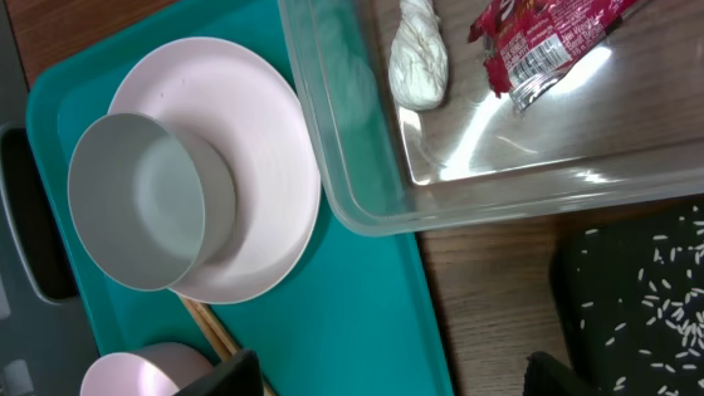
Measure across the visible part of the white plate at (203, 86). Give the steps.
Actual size ≈ 18.4 cm
Edge pixels: (180, 40), (270, 288)
Size in pixels = sqrt((270 - 180)^2 + (288 - 40)^2) = 264 px
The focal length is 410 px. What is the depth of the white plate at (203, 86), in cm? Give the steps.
Depth = focal length * actual size / size in pixels = 410 * 18.4 / 264 = 28.6 cm
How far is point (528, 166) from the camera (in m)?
0.245
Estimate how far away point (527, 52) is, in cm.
22.8
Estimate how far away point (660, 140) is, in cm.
22.4
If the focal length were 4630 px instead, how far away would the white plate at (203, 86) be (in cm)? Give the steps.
Depth = focal length * actual size / size in pixels = 4630 * 18.4 / 264 = 322.7 cm
